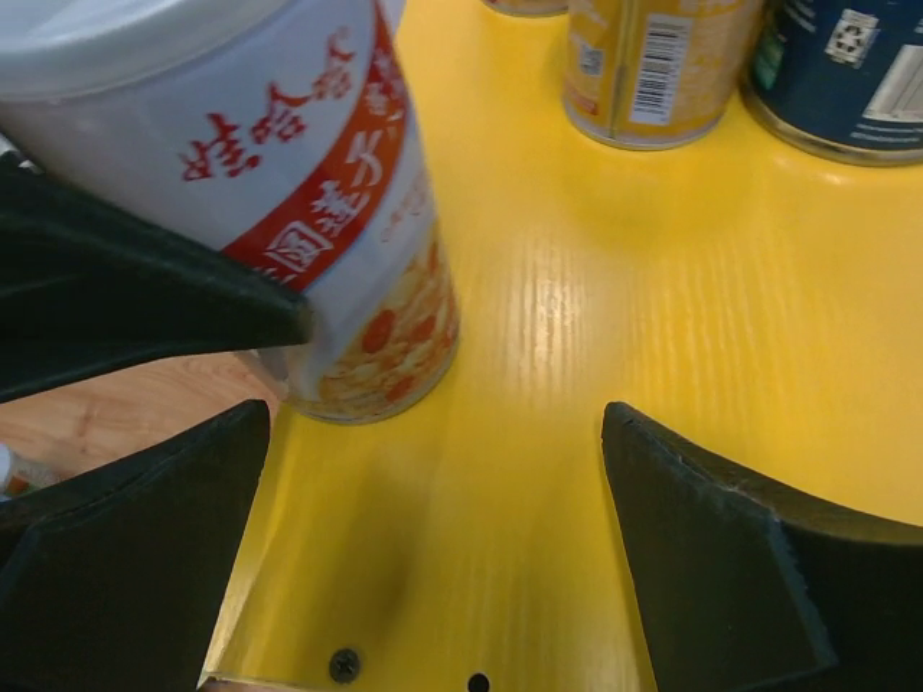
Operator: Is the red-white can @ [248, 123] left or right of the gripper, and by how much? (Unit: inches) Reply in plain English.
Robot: To line the gripper up with the red-white can @ [248, 123], it needs to move 0.9 in to the left.
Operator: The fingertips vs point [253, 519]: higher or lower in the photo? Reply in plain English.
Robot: The fingertips are higher in the photo.
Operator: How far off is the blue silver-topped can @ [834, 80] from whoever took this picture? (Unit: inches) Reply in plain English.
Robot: The range from the camera to the blue silver-topped can @ [834, 80] is 7.1 in.
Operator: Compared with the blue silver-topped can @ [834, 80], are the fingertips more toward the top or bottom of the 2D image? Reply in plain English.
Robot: The fingertips are nearer the bottom of the 2D image than the blue silver-topped can @ [834, 80].
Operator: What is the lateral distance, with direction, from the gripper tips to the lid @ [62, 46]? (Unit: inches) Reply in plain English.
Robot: I need to move sideways to line up with the lid @ [62, 46], and the move is 1.5 in to the left.
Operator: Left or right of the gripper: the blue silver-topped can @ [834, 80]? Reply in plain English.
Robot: With the gripper as reference, the blue silver-topped can @ [834, 80] sits to the right.
